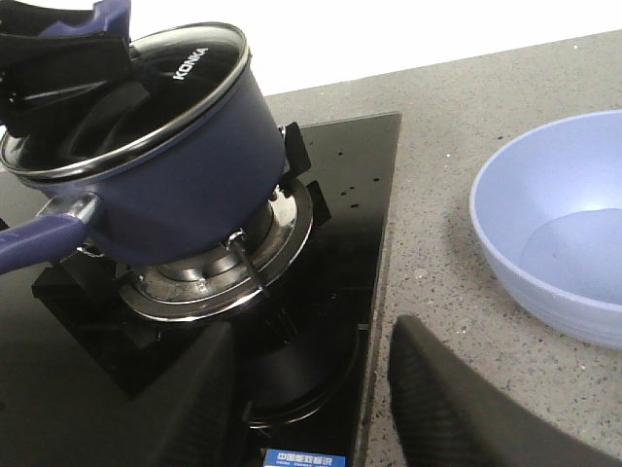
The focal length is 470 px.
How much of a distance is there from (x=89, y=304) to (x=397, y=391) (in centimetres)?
37.1

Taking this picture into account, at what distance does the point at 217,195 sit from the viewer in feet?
0.964

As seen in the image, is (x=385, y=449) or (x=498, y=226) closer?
(x=385, y=449)

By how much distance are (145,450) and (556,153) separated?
307mm

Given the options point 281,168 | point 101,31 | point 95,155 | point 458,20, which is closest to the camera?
point 95,155

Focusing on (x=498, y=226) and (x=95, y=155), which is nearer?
(x=95, y=155)

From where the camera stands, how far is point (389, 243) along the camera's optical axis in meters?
0.367

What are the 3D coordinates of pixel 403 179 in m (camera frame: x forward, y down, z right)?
(0.420, -0.039, 0.079)

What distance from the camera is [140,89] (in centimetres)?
30.0

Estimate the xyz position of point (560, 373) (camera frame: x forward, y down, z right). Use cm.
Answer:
(25.7, 8.0, 13.1)

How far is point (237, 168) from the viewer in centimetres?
29.8

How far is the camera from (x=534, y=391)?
25.4cm

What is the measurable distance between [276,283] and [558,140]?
0.215 meters

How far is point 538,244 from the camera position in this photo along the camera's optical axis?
1.018 feet

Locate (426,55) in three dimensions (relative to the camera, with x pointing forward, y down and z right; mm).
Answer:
(559, -196, 130)

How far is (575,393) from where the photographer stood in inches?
9.73

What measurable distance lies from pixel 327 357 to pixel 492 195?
147mm

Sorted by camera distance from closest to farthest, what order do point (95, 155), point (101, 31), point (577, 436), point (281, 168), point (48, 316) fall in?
point (577, 436), point (95, 155), point (101, 31), point (281, 168), point (48, 316)

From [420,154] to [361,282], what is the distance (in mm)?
162

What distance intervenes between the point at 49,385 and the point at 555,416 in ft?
1.107

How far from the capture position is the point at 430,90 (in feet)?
1.701

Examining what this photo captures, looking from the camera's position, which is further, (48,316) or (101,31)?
(48,316)

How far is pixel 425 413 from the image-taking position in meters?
0.089
